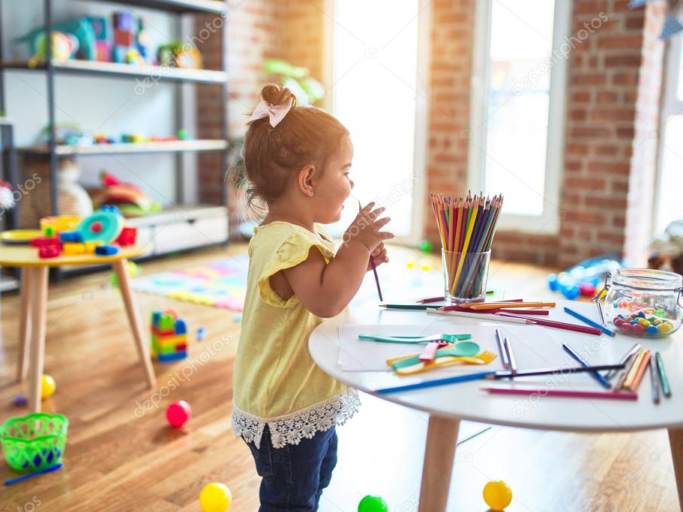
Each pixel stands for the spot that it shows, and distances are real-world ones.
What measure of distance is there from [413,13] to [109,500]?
360cm

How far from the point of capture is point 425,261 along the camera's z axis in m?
4.02

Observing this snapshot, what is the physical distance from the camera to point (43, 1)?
11.5 feet

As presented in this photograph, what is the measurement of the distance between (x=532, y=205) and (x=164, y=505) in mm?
3144

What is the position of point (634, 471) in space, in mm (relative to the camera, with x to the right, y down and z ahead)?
(673, 496, 1601)

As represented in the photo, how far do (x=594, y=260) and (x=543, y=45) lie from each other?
1.23 metres

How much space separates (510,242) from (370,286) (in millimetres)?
1192

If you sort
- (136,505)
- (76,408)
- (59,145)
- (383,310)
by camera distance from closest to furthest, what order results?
(383,310)
(136,505)
(76,408)
(59,145)

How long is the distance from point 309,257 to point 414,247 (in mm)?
3483

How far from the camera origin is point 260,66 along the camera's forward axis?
4644mm

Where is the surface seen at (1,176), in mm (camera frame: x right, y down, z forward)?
(-1692, -396, 3423)

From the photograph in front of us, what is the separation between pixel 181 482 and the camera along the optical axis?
155 centimetres

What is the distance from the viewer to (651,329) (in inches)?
39.5

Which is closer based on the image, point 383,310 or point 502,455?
point 383,310

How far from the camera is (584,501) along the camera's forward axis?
1.47 metres

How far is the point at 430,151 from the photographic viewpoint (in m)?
4.33

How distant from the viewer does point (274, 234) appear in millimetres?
1047

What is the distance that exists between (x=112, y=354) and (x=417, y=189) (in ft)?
8.37

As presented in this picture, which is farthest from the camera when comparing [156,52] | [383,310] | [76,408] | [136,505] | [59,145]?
[156,52]

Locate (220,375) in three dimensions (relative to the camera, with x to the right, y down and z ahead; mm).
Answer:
(-386, 384, 2211)

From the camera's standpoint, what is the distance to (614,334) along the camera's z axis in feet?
3.31

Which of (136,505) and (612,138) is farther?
(612,138)

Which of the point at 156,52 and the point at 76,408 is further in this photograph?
the point at 156,52
